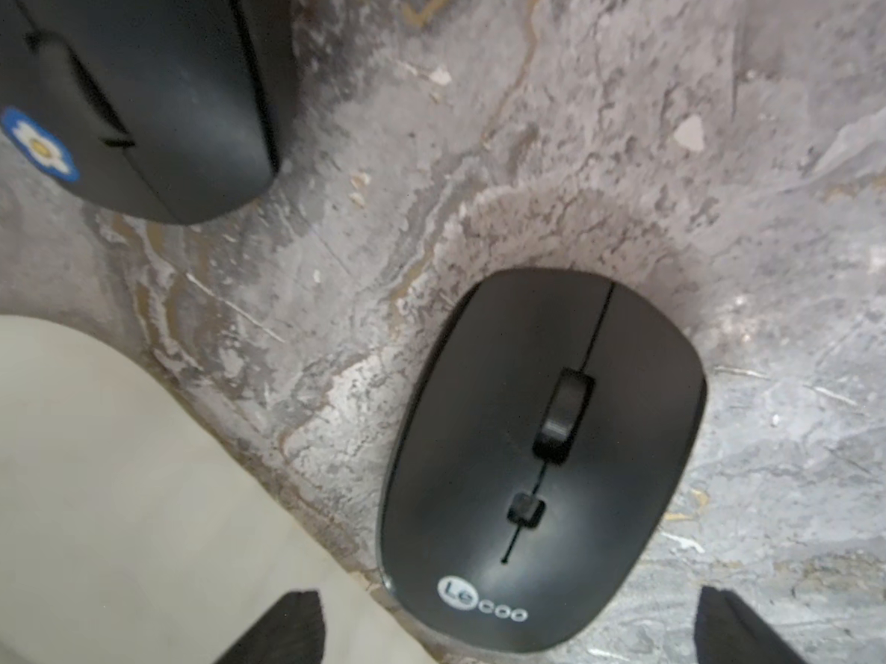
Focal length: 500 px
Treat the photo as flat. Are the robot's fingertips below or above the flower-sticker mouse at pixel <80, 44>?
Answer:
below
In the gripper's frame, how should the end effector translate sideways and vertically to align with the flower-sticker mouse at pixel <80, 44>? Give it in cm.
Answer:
6.5 cm to the left, 9.0 cm up
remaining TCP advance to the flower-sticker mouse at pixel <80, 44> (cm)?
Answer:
about 2.1 cm
